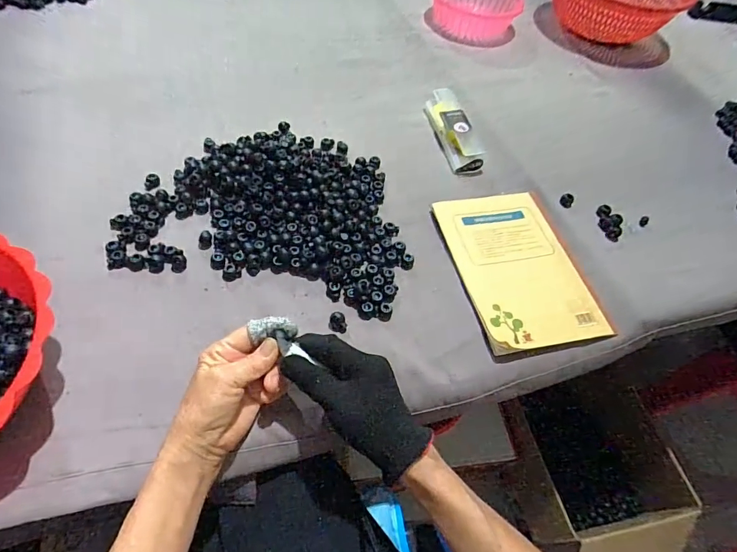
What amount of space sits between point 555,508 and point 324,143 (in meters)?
0.701

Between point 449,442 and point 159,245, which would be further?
point 449,442

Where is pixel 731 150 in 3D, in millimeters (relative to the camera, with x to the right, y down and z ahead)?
(563, -195, 690)

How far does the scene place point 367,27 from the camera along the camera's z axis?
774 mm

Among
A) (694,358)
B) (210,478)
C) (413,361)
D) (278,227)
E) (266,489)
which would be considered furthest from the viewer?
(694,358)

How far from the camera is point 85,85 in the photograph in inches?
23.28

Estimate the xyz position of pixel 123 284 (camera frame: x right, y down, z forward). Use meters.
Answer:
(-0.259, 0.009, 0.430)

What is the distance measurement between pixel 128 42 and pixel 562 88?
759mm

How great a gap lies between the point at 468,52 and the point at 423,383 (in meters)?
0.651

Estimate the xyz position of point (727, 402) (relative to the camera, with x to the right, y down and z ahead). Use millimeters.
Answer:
(573, 203, 710)

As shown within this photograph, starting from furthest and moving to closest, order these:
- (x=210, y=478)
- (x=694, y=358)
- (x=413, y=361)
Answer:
(x=694, y=358)
(x=413, y=361)
(x=210, y=478)

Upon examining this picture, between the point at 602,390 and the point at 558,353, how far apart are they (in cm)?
51.9

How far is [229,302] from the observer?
16.89 inches

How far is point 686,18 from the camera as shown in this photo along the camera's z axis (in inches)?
41.46

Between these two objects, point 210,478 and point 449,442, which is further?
point 449,442

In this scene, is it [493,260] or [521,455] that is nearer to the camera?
[493,260]

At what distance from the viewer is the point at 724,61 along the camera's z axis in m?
0.987

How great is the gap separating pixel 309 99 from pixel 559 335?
50.2cm

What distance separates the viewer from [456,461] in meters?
0.858

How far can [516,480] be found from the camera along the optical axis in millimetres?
775

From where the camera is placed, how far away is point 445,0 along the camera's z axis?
806 millimetres

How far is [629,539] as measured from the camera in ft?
2.785

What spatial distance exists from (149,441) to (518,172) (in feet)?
1.863
